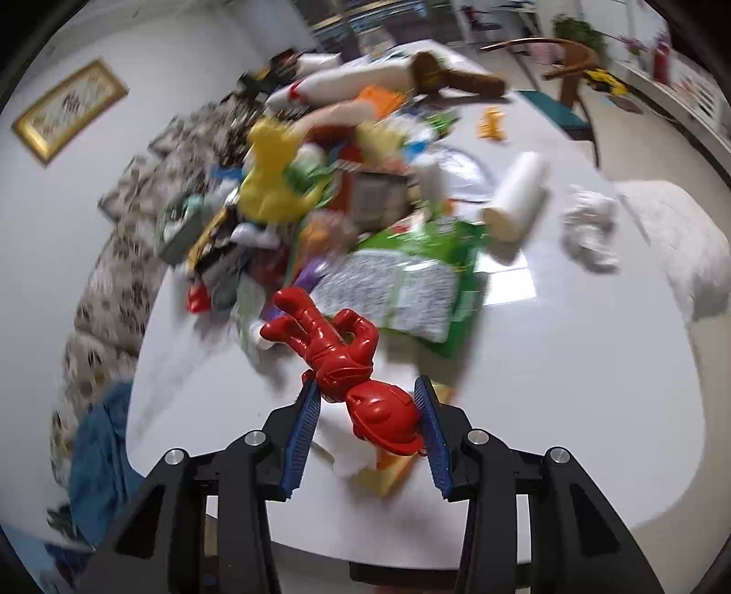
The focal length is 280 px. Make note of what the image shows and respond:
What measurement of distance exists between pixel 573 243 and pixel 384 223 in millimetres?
167

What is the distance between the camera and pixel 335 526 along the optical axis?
0.175 metres

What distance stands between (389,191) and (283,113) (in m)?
0.421

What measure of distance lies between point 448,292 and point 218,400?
10.63 inches

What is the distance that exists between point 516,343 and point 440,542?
0.511ft

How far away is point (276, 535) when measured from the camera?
0.607 ft

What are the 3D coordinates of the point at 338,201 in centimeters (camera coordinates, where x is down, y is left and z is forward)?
(-8.9, 2.3, 20.2)

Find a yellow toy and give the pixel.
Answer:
(272,178)

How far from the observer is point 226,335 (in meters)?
0.319

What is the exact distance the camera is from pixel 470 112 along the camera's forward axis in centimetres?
34.3

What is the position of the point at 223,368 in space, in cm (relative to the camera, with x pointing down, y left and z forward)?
(6.1, 17.0, 29.6)

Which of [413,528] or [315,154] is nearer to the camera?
[413,528]

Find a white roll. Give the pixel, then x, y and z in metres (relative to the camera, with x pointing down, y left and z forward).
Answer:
(519, 197), at (-0.104, -0.131, 0.204)

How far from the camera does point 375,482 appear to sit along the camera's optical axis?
0.173 m

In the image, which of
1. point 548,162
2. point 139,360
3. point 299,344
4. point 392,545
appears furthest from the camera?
point 139,360

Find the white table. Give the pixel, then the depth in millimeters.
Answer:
(571, 366), 162 millimeters

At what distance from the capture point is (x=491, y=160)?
0.907ft

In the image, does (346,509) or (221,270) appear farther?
(221,270)

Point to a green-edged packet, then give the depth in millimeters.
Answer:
(411, 274), 173 millimeters

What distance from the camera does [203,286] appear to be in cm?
32.0

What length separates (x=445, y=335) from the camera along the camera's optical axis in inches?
6.65
